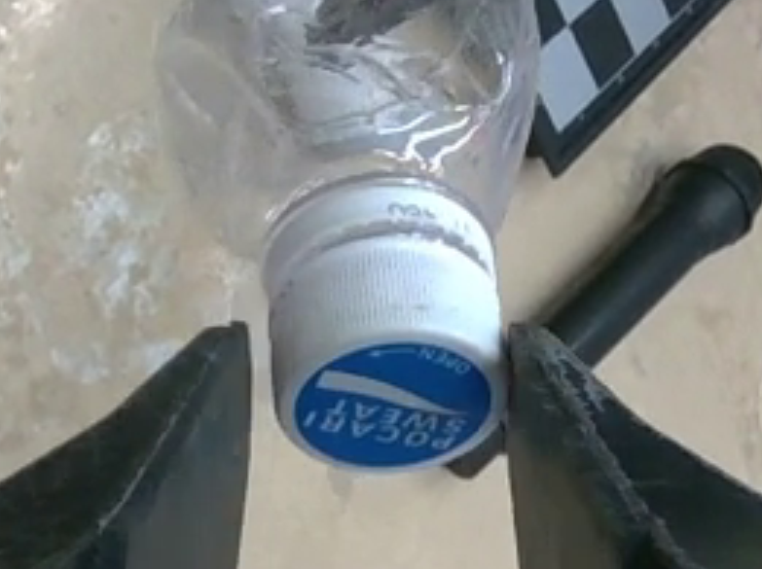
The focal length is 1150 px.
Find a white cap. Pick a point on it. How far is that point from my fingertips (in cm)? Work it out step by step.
Where the fingertips would meet: pixel (374, 354), depth ≈ 14.9 cm
White cap: pixel (378, 264), depth ≈ 14.0 cm
Ahead = object depth − fingertip depth = 14.0 − 14.9 = -0.9 cm
Right of the fingertips ≈ 0.1 cm
Down from the fingertips ≈ -1.2 cm
Straight-line distance = √(ahead² + right² + down²) = √((-0.9)² + 0.1² + (-1.2)²) = 1.5 cm
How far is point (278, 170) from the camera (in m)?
0.157
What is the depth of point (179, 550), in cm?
9.7
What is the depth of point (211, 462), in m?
0.113
